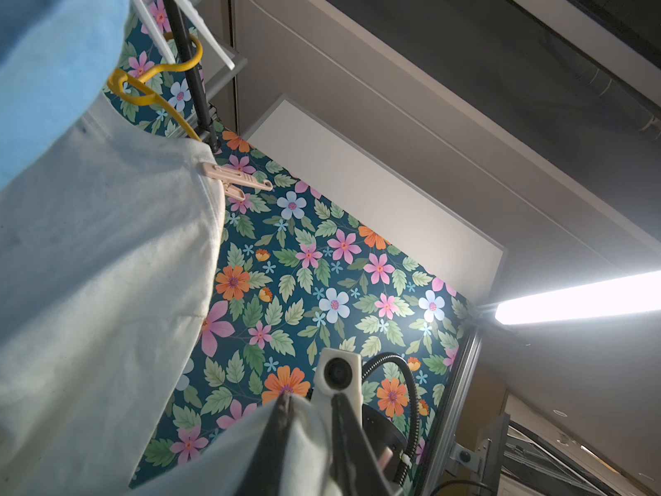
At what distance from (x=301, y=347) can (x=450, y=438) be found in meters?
0.45

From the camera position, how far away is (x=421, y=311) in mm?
853

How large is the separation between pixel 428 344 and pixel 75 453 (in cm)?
80.4

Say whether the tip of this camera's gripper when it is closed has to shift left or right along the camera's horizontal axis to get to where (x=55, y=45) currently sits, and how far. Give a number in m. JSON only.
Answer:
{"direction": "left", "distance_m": 0.080}

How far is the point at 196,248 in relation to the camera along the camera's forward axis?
226mm

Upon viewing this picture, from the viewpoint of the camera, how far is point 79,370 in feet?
0.61

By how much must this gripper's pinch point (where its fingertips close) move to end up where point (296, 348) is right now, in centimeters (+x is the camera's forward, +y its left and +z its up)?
(60.6, 8.4, -18.9)

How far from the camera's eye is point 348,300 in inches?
30.90

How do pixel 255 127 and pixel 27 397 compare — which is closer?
pixel 27 397

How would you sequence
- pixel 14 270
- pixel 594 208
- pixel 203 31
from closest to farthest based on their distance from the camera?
pixel 203 31, pixel 14 270, pixel 594 208

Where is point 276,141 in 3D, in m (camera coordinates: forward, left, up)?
(0.945, 0.189, 0.340)

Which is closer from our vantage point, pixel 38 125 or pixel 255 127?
pixel 38 125

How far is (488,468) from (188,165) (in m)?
0.81

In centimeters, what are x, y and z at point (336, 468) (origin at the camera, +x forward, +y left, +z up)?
(6.5, -0.1, -4.9)

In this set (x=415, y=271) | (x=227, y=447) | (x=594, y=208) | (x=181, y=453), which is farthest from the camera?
(x=594, y=208)

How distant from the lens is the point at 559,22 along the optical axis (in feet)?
3.82

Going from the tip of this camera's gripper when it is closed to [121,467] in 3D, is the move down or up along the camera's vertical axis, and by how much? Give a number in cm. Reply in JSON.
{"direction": "down", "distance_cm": 8.2}

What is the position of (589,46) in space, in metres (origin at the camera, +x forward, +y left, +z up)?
(1.176, -1.040, 0.759)

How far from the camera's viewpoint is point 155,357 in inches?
7.61

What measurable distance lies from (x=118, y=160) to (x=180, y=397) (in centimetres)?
54.2

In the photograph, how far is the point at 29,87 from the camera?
81 mm

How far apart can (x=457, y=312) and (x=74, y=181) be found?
37.25 inches

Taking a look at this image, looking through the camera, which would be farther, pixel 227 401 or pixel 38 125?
pixel 227 401

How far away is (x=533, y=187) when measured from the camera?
5.991ft

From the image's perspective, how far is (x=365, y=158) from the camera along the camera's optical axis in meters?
1.05

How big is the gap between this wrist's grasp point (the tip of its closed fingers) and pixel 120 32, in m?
0.14

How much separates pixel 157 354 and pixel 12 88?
0.551 ft
